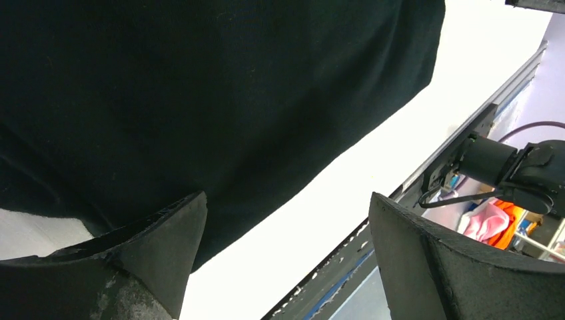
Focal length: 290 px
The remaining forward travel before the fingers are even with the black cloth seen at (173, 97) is 0.7 cm.
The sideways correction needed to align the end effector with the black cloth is 4.2 cm left.
